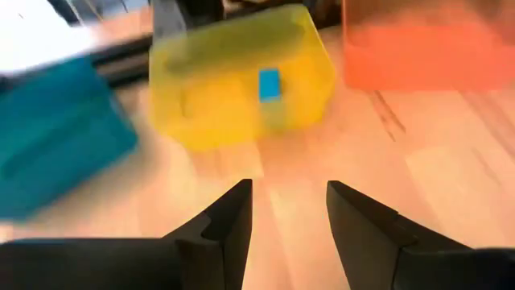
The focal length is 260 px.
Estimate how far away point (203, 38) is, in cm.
30.8
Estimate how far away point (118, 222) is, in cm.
27.3
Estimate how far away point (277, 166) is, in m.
0.28
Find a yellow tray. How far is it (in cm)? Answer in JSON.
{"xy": [208, 61], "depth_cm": 33.7}
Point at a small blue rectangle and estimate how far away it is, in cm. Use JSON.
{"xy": [269, 75], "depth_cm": 31.1}
